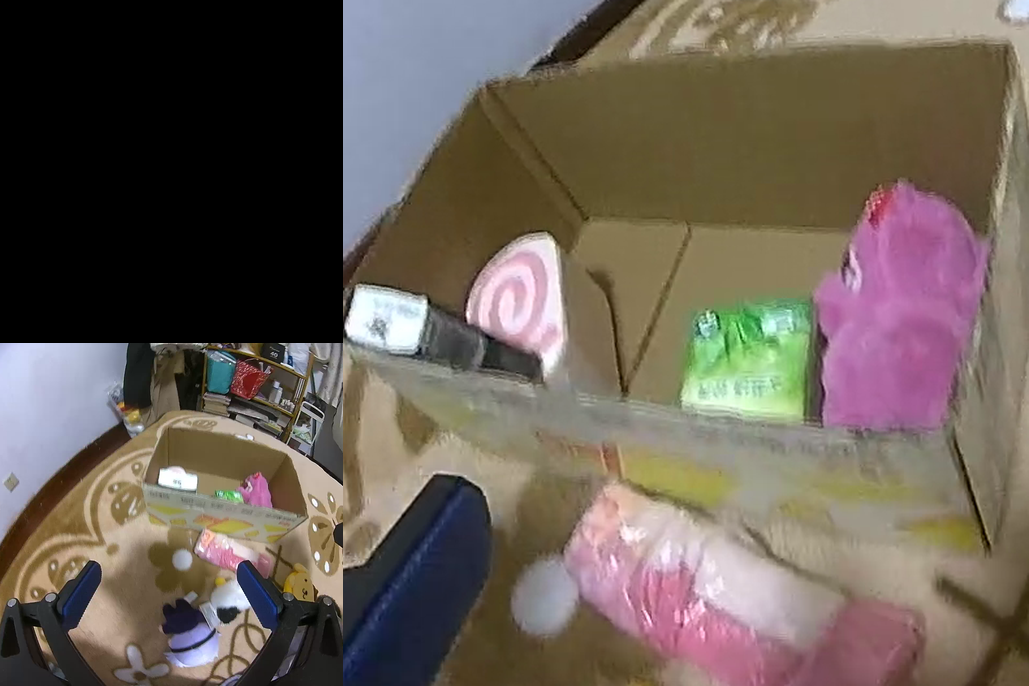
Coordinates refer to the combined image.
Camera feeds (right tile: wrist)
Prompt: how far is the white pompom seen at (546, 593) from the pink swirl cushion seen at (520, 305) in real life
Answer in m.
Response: 0.123 meters

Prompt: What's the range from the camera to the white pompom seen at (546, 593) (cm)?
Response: 32.8 centimeters

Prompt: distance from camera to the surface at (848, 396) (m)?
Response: 0.275 meters

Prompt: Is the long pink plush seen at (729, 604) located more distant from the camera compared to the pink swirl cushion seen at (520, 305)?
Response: No

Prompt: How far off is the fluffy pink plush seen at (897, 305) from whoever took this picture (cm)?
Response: 27.9 centimeters

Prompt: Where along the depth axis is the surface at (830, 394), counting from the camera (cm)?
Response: 28.2 centimeters

